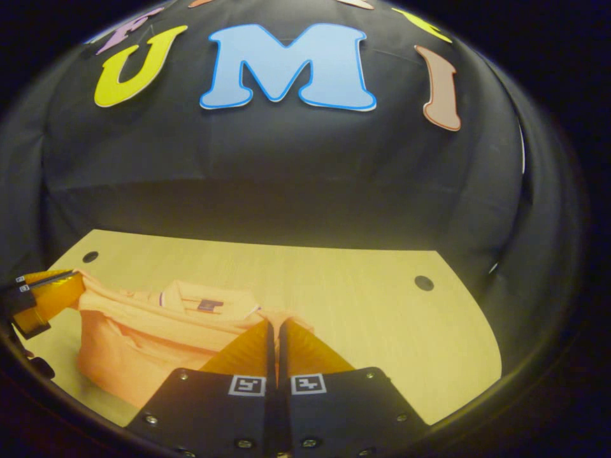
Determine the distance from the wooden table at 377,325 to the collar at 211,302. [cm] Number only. 27.4
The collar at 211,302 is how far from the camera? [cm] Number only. 28.0
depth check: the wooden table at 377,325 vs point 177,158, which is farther point 177,158
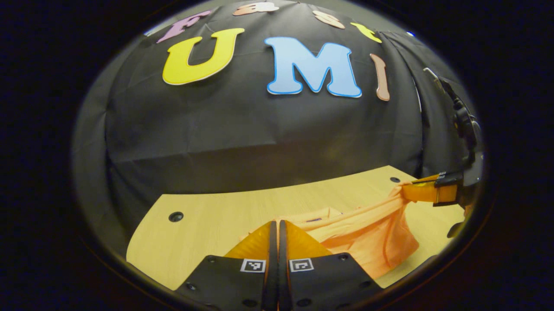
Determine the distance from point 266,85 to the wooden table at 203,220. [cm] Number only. 51.3
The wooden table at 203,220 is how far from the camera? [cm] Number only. 32.5
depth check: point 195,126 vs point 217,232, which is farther point 195,126
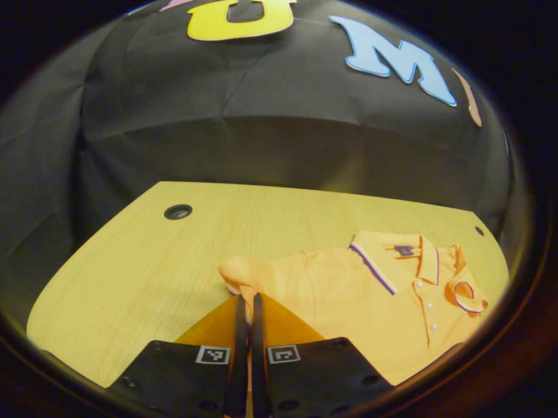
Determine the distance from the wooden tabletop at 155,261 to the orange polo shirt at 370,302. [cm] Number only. 29.1
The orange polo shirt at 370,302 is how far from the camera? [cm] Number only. 17.7
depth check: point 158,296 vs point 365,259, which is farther point 365,259
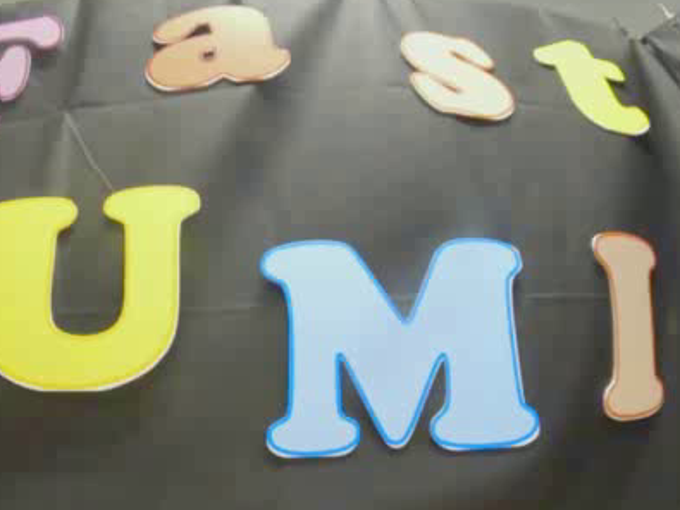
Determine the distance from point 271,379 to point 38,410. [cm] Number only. 32.9
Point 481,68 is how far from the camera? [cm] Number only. 113.4
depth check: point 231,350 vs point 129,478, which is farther point 231,350
